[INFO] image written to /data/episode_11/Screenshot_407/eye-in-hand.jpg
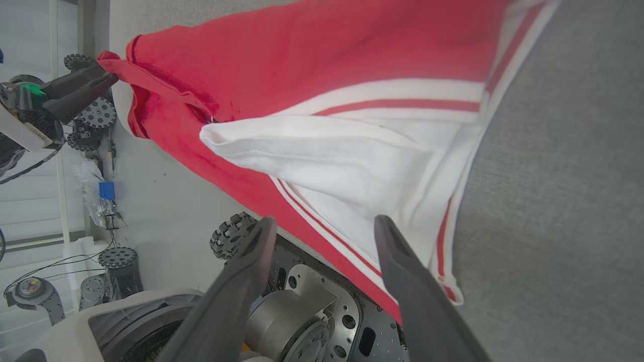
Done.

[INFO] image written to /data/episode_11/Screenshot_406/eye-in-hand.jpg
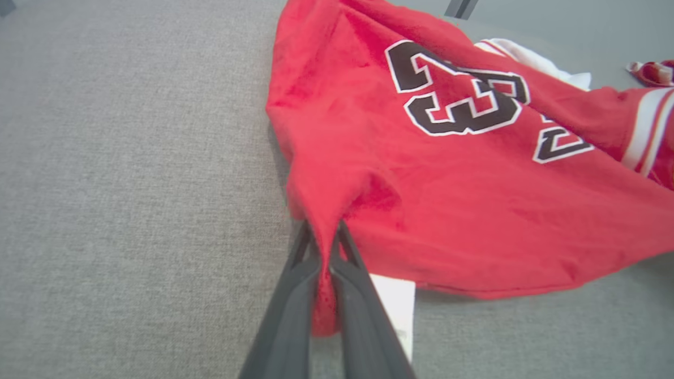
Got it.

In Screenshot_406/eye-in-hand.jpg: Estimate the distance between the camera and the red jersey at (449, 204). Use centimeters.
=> 17.0 centimeters.
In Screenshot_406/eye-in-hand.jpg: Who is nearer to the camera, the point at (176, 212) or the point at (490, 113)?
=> The point at (176, 212).
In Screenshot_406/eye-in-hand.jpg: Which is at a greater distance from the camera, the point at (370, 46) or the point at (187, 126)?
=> The point at (370, 46).
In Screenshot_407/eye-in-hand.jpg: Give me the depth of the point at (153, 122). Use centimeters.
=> 30.3 centimeters.
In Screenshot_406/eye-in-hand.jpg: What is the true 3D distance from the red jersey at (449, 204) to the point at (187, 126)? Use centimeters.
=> 17.3 centimeters.
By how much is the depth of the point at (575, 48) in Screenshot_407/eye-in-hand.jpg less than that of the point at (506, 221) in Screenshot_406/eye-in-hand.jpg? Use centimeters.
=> 9.5 centimeters.
